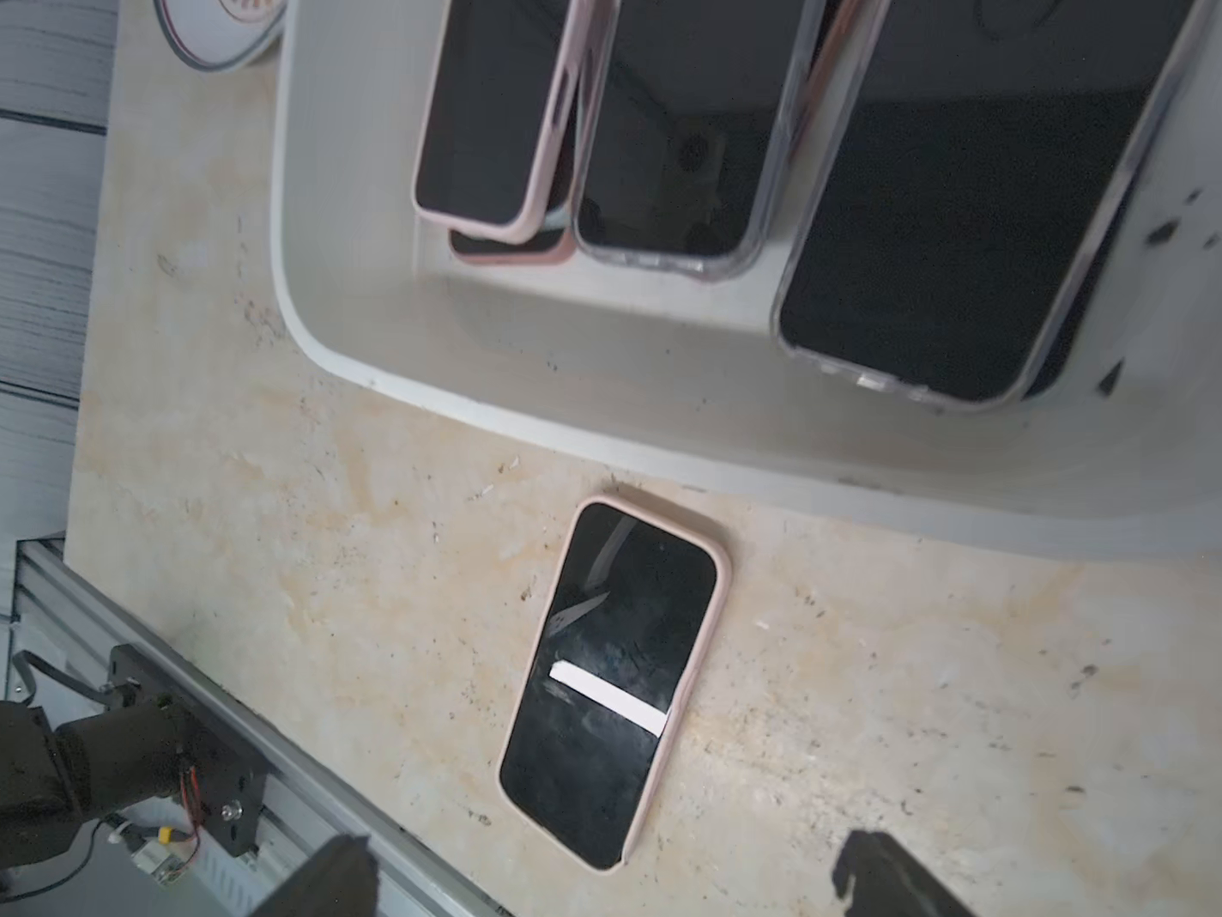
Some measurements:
Question: Please report the distance between the lens and the pink-cased phone at (673, 528). Use cm. Write numbers in words.
Answer: Twenty-four centimetres

Question: how long the pink phone at (632, 610) is? Use cm. Write numbers in words.
Answer: Fifteen centimetres

Question: Depth of the pink phone at (632, 610) from the viewer? Use cm. Write numbers in words.
Answer: Twenty-five centimetres

